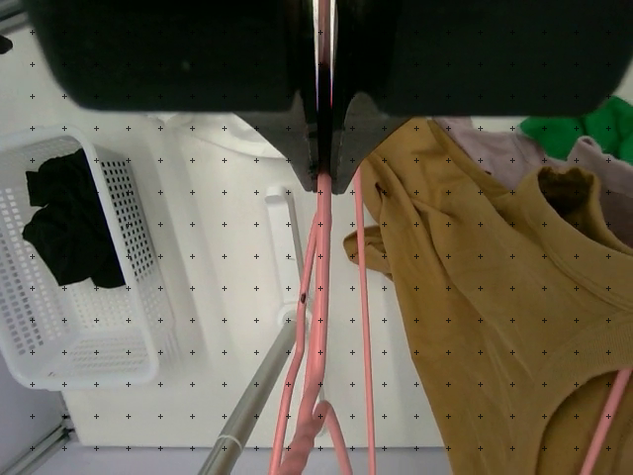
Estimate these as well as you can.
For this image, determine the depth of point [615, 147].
38.6 cm

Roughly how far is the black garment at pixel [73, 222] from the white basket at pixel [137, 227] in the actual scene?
7.9 cm

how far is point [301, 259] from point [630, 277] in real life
39.5 cm

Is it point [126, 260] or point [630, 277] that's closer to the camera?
point [630, 277]

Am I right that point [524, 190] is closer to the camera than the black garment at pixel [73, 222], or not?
yep

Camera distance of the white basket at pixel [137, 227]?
54.4 cm

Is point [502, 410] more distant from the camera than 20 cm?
yep

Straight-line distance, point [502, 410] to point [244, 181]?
39.4 cm

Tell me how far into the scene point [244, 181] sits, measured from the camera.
52.5 cm

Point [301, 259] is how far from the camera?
52.8 cm

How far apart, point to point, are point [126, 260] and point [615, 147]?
56.1 cm

